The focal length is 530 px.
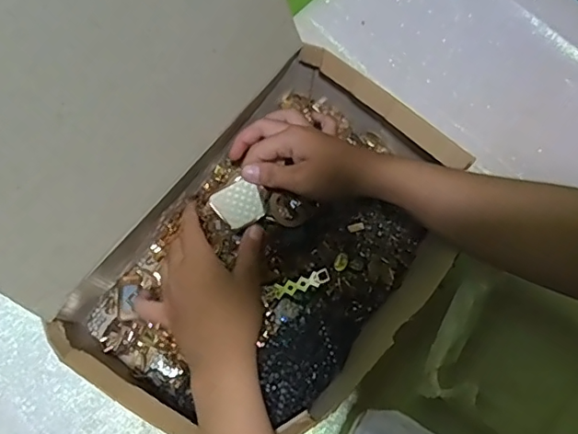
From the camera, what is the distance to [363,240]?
48.7cm

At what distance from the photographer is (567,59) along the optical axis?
0.592m

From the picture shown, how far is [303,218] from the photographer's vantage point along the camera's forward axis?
48.0 centimetres

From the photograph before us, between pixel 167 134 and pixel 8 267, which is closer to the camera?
pixel 8 267

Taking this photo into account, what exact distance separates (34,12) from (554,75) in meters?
0.525

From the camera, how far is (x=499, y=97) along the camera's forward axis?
585mm

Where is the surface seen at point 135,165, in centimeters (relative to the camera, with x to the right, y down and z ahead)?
(-11.6, -3.9, 40.3)

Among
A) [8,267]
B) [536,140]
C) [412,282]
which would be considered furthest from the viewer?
[536,140]

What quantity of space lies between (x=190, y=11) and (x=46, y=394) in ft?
1.183

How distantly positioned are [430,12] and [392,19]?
4.7 centimetres

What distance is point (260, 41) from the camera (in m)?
0.440

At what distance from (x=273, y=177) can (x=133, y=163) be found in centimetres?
11.2

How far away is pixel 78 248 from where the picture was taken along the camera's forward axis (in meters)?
0.399

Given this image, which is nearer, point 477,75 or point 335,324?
point 335,324

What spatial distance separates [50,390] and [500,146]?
513mm

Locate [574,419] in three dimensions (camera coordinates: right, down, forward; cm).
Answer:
(25.6, 18.2, 47.6)

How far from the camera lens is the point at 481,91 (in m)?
0.589

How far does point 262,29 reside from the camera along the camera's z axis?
0.437 metres

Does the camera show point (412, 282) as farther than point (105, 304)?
No

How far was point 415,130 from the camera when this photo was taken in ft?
1.519

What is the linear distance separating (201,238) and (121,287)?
13.9 cm

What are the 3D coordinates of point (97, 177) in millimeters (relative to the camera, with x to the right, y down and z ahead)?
(-140, -28, 387)

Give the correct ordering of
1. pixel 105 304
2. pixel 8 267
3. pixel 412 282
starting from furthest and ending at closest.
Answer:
pixel 105 304 → pixel 412 282 → pixel 8 267
